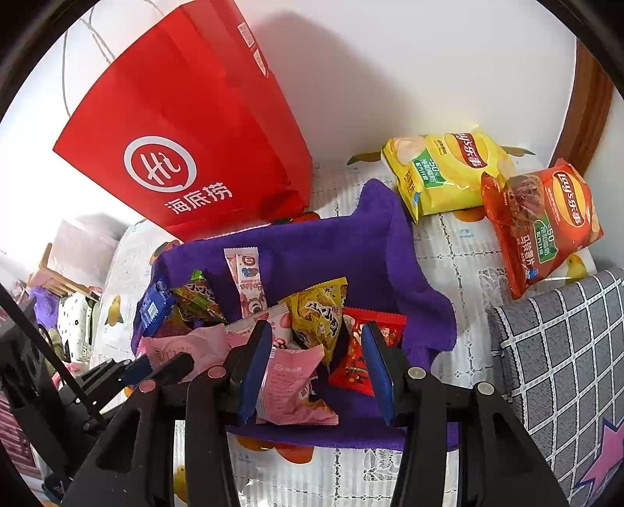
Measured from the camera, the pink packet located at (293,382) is 5.9 in away.
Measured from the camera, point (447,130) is 10.7 in away.
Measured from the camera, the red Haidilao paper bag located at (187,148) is 6.8 in away.
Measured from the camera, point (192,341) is 6.7 in away.
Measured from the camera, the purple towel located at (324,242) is 9.8 in away.
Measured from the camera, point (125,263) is 15.4 in away.
